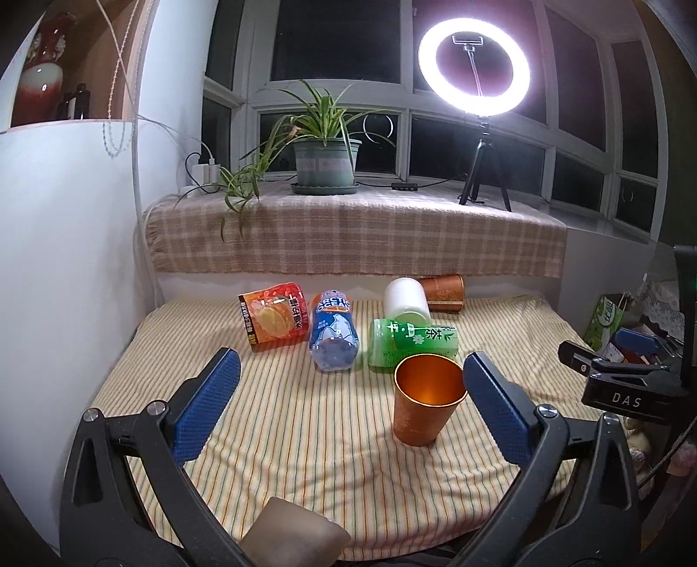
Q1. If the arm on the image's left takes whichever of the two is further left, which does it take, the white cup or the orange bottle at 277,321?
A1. The orange bottle.

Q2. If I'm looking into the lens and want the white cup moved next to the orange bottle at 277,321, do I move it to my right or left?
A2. Right.

